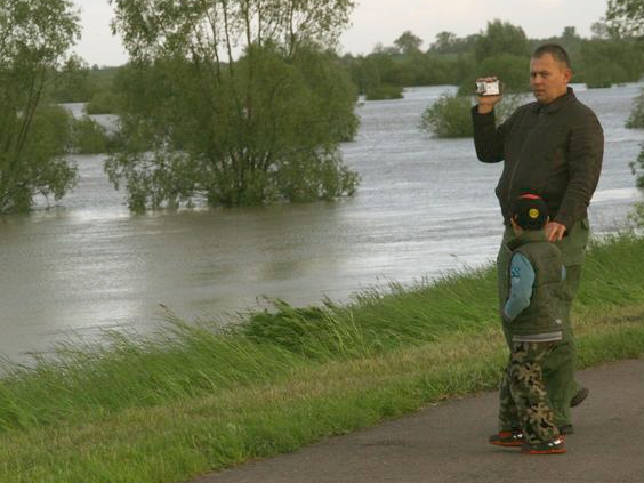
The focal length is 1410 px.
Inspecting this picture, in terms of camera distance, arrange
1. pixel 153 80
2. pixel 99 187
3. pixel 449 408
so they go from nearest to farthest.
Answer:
pixel 449 408 < pixel 153 80 < pixel 99 187

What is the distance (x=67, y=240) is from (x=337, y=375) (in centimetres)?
2422

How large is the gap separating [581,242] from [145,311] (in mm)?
12919

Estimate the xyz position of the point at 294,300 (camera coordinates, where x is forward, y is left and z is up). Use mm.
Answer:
(18855, 373, -791)

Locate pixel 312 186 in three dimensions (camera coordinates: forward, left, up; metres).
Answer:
(40.02, 0.28, 1.55)

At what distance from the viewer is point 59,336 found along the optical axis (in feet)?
55.7

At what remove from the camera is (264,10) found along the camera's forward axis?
3893 cm

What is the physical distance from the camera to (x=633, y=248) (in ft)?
50.4

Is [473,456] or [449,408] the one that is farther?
[449,408]

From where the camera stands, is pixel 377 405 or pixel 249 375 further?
pixel 249 375

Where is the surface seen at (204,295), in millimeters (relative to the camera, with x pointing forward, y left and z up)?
(20501, 1699, -779)

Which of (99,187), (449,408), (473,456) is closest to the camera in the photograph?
(473,456)

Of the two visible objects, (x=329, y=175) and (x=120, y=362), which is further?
(x=329, y=175)

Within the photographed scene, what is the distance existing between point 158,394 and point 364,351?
1721 mm

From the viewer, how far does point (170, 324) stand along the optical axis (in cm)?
1655

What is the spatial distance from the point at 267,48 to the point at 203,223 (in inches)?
257

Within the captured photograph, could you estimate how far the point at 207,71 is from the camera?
3955 cm

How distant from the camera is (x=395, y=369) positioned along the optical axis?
8795 mm

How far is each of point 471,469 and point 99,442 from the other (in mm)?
1998

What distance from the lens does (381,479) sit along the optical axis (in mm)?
6002

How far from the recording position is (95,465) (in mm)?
6227

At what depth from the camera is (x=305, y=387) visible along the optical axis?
8.31m

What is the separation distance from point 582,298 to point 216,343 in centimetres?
331
